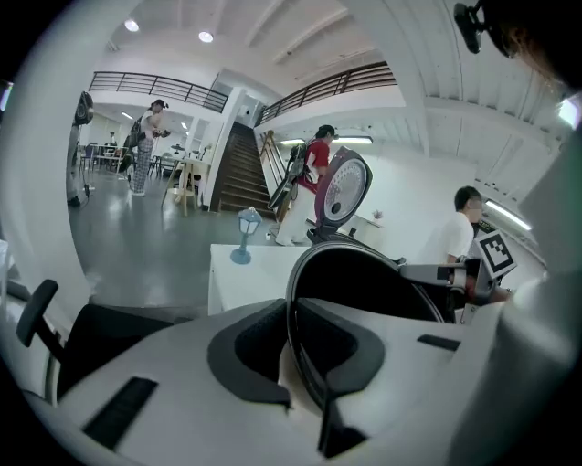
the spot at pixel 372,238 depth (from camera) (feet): 8
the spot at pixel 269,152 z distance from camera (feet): 12
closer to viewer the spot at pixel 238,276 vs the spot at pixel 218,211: spot at pixel 238,276
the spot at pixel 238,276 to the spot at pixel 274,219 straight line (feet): 8
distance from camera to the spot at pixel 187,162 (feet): 5
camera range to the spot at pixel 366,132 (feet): 8
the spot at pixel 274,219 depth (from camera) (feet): 10
